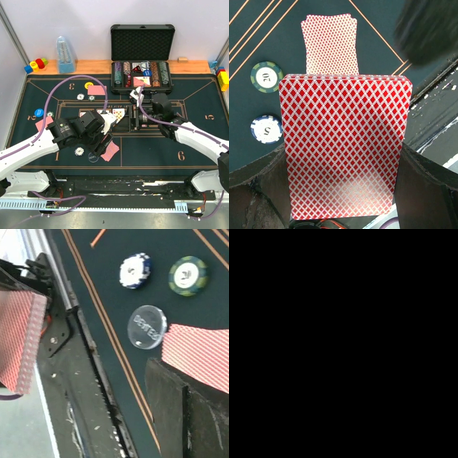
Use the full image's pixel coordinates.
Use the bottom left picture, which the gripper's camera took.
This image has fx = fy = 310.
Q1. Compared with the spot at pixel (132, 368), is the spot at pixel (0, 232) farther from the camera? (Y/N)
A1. Y

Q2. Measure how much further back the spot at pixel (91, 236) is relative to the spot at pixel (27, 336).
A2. Along the optical axis, the spot at pixel (91, 236) is offset behind the spot at pixel (27, 336) by 276 mm.

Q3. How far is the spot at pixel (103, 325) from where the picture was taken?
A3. As far as I can tell, the spot at pixel (103, 325) is 412 mm from the camera.

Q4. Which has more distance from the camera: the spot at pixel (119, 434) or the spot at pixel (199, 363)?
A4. For the spot at pixel (199, 363) versus the spot at pixel (119, 434), the deeper object is the spot at pixel (119, 434).

